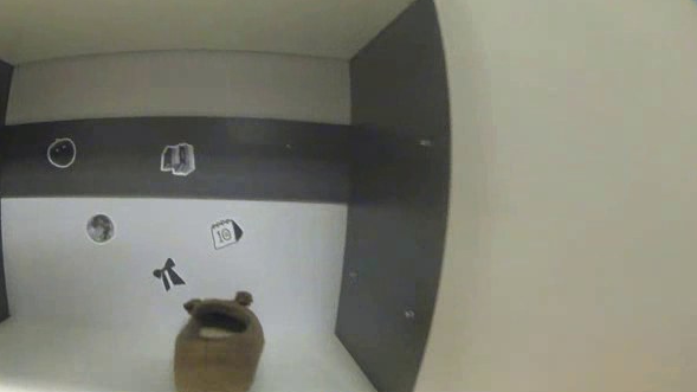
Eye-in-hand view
closer to viewer pixel (69,248) vs pixel (472,332) - pixel (472,332)
distance camera to pixel (496,386) - 18.0 cm
lens-to-pixel (502,84) distance - 21.1 cm
pixel (346,275) z distance from camera - 49.5 cm
pixel (297,37) depth (from camera) - 44.9 cm
pixel (40,256) depth estimate - 37.9 cm
